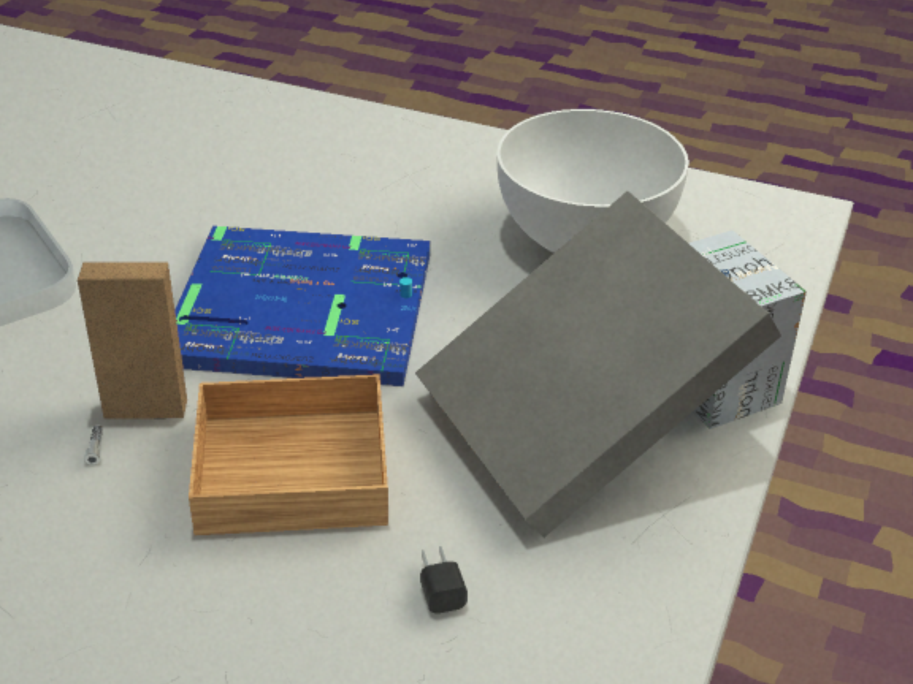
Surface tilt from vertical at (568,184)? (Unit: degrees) 41°
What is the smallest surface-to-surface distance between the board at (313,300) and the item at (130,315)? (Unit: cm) 4 centimetres
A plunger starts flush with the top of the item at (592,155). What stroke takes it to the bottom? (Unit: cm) 9 centimetres
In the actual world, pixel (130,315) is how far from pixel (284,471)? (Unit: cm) 16 centimetres
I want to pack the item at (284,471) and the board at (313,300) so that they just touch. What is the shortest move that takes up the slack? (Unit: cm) 3 centimetres
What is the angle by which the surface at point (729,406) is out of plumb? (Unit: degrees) 0°
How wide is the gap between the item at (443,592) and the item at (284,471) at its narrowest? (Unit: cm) 4 centimetres
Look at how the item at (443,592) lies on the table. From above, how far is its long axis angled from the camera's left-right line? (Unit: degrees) 75°
